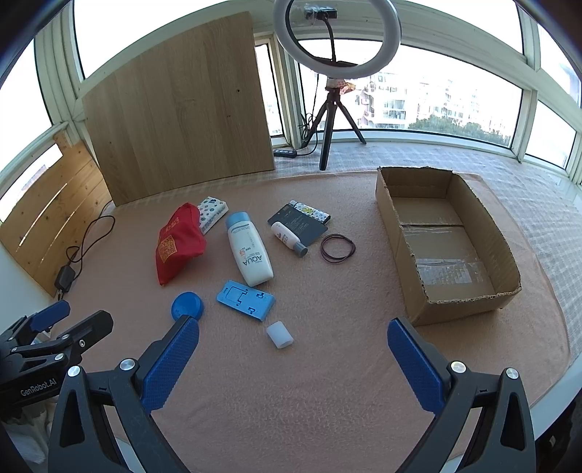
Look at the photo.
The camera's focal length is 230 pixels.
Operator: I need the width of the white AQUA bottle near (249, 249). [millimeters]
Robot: Something like 47 millimeters.
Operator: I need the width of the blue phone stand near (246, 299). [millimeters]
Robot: Something like 36 millimeters.
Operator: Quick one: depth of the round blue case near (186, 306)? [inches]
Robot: The depth is 11.2 inches.
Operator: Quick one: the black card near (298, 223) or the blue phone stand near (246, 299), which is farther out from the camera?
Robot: The farther one is the black card.
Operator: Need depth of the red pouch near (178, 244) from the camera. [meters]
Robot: Roughly 0.316 meters from the viewpoint.
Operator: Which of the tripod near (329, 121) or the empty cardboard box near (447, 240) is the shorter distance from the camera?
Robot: It's the empty cardboard box.
